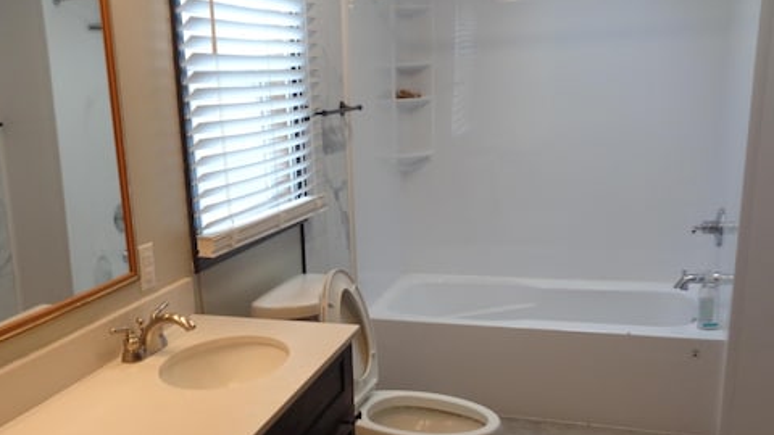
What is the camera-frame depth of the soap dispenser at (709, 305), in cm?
329.5
